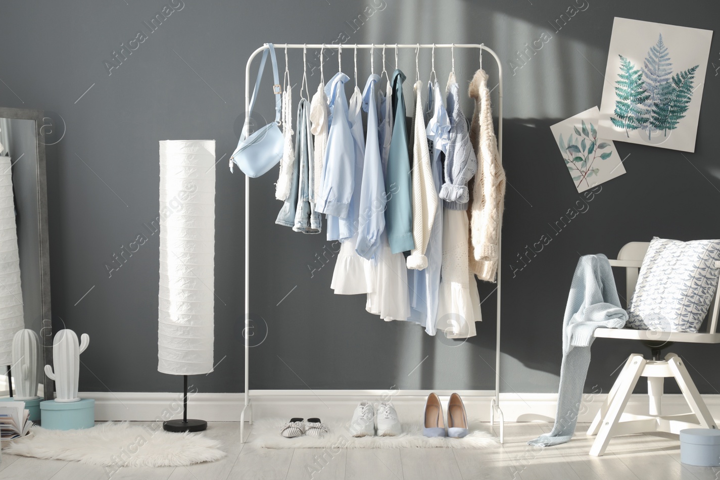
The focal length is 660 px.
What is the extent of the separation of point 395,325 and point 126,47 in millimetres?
1883

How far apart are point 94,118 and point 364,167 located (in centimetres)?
143

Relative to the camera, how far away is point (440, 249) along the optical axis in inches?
110

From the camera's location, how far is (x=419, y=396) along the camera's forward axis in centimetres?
317

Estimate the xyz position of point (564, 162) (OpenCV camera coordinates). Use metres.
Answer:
(0.98, -0.37, 3.18)

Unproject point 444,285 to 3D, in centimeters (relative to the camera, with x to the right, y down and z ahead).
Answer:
(37, 20, 285)

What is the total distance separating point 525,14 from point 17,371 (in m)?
2.91

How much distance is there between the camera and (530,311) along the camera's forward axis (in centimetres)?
320

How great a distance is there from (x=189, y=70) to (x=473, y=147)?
1.42 m

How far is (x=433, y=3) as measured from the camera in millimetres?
3158

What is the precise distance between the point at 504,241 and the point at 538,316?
397 millimetres

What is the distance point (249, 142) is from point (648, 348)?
2068 millimetres

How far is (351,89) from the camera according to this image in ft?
10.4

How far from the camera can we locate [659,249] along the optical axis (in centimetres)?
287

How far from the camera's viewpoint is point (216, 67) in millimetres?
3181

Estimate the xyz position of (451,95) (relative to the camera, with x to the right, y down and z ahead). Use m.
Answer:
(0.39, -0.61, 2.79)

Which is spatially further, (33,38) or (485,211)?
(33,38)

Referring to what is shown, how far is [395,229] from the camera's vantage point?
8.97ft

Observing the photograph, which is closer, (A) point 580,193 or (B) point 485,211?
(B) point 485,211

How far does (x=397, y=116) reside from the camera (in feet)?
9.11
